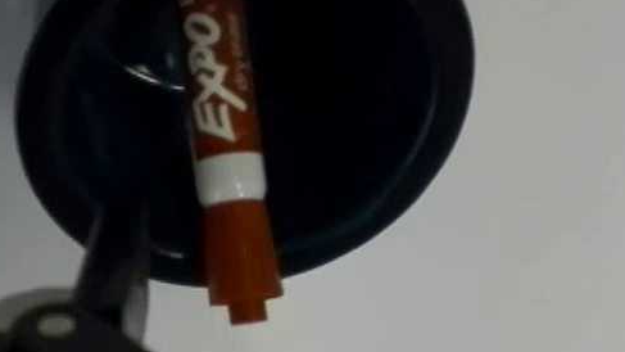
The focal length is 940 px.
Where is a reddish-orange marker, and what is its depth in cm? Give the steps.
Location: (231, 186)
Opposite edges: (192, 141), (258, 132)
Size in pixels = √((258 − 192)² + (141 − 132)²) = 67 px
Real size ≈ 1.6 cm
Distance from the camera = focal length × real size / size in pixels = 940 × 1.6 / 67 = 22.4 cm
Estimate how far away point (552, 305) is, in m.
0.397
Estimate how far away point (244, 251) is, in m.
0.218
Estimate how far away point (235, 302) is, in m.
0.219
